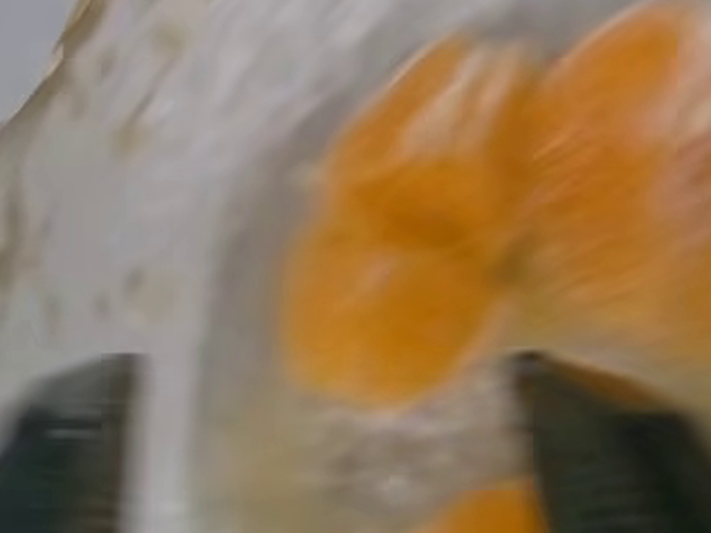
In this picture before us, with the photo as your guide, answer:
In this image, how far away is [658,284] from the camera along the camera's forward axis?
0.141m

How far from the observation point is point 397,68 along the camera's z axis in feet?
0.539

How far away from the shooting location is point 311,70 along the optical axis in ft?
0.542

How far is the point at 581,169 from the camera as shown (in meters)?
0.139

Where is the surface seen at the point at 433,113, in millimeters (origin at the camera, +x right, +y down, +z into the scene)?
(13, -26, 155)

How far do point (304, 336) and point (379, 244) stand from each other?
2.1 centimetres

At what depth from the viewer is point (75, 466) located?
0.239 ft

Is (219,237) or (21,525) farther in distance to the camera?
(219,237)

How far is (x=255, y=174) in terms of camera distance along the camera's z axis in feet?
0.541

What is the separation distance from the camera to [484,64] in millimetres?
155

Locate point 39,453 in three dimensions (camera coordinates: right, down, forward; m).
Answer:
(-0.027, 0.016, 0.073)

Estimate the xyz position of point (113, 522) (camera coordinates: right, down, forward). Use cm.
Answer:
(-2.2, 2.4, 7.9)

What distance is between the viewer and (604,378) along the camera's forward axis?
93mm

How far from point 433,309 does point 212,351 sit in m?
0.043

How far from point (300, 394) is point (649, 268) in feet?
0.197

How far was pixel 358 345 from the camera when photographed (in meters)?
0.150

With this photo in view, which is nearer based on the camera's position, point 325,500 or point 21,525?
point 21,525

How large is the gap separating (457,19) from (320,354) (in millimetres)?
65
